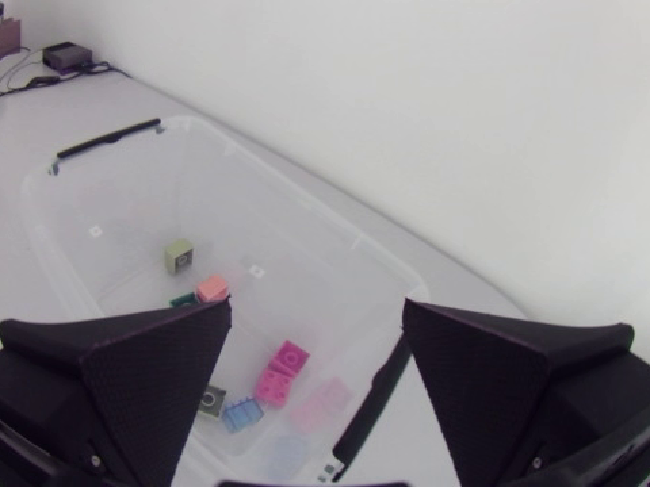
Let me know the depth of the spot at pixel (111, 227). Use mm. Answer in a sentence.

Seen from the camera, the spot at pixel (111, 227) lies at a depth of 256 mm.

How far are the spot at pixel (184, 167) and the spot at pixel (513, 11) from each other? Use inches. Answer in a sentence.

The estimated distance from the spot at pixel (513, 11) to the spot at pixel (184, 167) is 19.5 in.

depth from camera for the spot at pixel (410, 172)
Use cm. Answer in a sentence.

Seen from the camera, the spot at pixel (410, 172) lies at a depth of 51.6 cm.

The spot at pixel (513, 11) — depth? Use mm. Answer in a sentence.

The spot at pixel (513, 11) is at a depth of 288 mm.

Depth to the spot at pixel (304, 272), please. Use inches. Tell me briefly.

The spot at pixel (304, 272) sits 10.5 in from the camera.

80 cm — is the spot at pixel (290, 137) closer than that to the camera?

Yes.

